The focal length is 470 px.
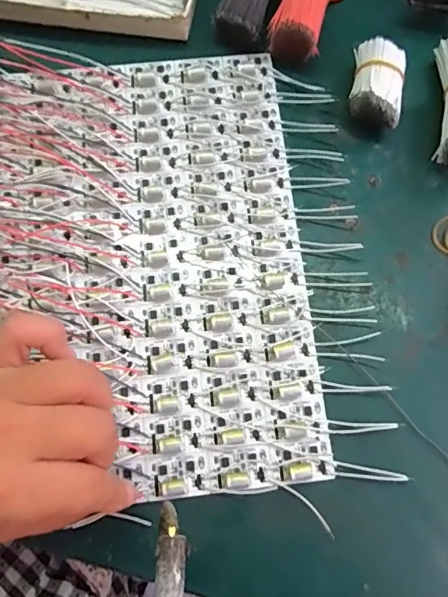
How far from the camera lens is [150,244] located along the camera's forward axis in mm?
301

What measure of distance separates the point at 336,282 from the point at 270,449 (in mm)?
108

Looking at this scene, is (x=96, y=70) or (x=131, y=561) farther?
(x=96, y=70)

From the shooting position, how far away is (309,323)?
0.286 metres

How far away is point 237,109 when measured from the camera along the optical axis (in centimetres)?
32.5

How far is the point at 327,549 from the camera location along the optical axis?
25.0cm

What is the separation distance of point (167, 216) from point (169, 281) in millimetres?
44

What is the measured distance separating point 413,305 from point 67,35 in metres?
0.310

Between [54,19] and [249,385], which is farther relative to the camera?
[54,19]

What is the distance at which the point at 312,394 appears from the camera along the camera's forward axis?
27.5 cm

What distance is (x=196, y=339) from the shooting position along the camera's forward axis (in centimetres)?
28.5

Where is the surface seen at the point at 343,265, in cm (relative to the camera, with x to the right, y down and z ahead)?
(7.5, -2.1, 29.4)

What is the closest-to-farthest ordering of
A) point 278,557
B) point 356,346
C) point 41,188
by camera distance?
point 278,557
point 356,346
point 41,188

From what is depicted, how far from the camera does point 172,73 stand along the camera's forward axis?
0.334 metres

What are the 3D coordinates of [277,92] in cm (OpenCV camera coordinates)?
(3.7, -14.3, 32.9)

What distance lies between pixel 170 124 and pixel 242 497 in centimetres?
24.2

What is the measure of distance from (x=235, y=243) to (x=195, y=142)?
77mm

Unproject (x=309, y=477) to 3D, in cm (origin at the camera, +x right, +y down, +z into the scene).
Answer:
(4.8, 10.0, 26.0)

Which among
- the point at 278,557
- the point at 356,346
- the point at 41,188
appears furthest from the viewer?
the point at 41,188

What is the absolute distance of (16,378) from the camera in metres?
0.211

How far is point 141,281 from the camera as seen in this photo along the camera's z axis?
29.6 cm

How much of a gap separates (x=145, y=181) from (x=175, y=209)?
1.11 inches

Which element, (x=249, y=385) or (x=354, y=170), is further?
(x=354, y=170)
